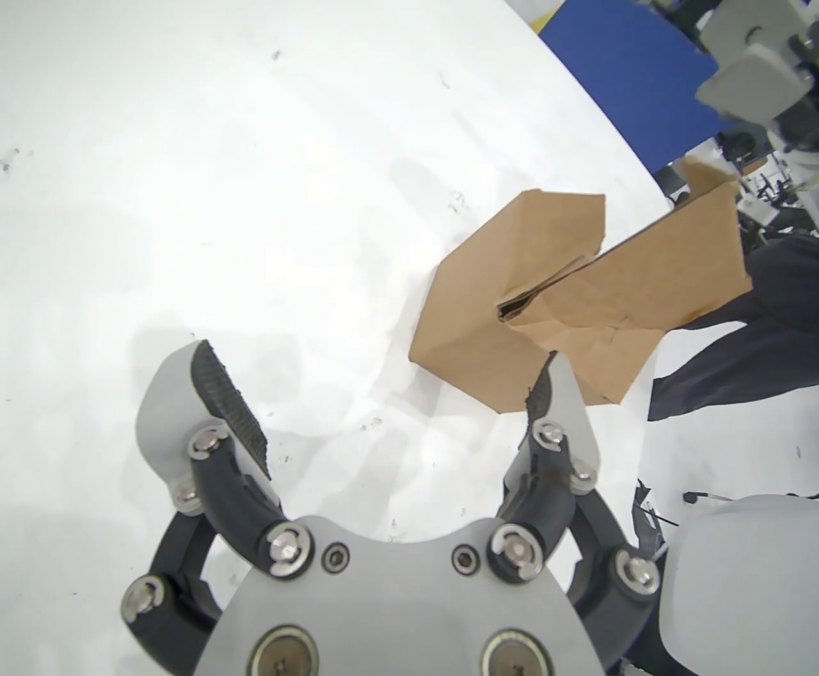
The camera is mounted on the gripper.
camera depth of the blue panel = 86 cm
